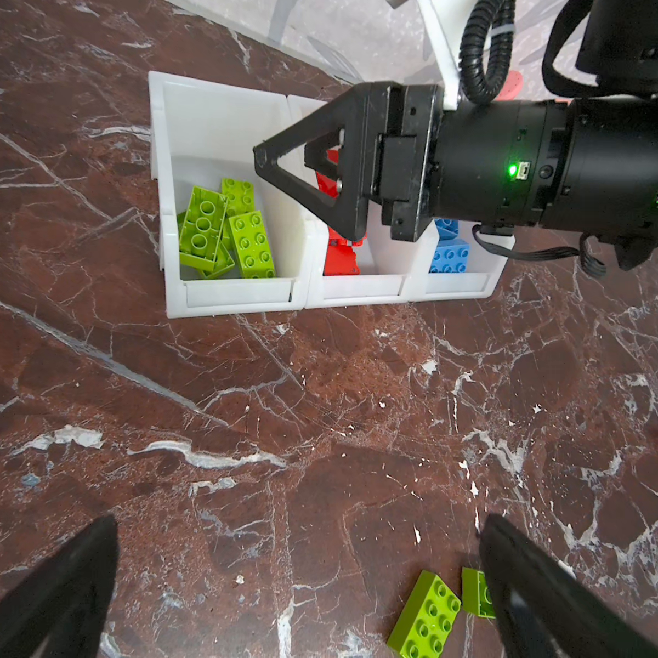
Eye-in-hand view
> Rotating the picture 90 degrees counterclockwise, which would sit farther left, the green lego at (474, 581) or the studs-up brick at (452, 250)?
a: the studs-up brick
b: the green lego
a
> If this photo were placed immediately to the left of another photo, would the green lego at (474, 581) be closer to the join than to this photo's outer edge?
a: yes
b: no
a
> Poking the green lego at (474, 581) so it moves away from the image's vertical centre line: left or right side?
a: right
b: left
b
